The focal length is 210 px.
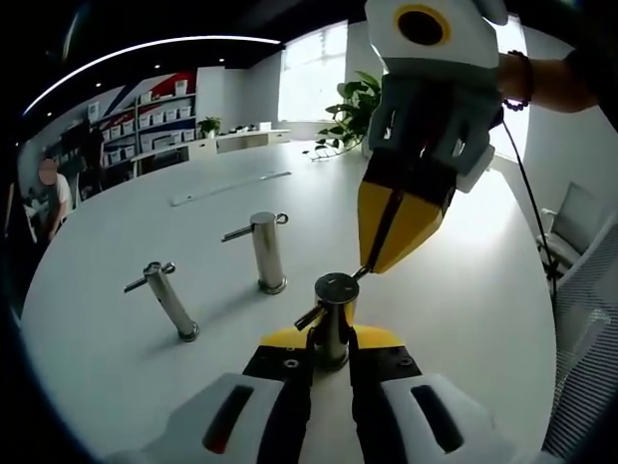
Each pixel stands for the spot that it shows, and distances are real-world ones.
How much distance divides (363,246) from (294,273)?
9.6 cm

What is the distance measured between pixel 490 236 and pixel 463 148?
0.275 meters

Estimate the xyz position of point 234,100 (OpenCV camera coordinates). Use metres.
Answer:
(-1.999, -3.396, 4.474)

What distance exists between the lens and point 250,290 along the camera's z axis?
173mm

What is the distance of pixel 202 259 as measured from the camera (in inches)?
8.20

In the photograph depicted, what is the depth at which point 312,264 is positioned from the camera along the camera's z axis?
204 millimetres

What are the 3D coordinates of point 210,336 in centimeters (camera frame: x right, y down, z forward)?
(-7.3, 7.5, 12.9)

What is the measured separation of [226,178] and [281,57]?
4442mm

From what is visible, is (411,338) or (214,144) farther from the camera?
(214,144)

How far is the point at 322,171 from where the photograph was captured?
53.9 cm

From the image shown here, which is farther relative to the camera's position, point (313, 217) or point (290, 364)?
point (313, 217)

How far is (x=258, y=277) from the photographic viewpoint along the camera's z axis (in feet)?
0.613

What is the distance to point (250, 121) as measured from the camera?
473.5cm

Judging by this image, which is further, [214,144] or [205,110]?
[205,110]

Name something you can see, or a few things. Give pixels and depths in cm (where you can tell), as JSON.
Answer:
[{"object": "shaft", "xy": [333, 325], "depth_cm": 9.3}, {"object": "cotter pin", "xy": [362, 275]}]

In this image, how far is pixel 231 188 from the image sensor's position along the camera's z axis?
0.421 m

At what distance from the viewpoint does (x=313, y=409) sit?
8.7 cm

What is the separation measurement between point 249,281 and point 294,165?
0.485 m
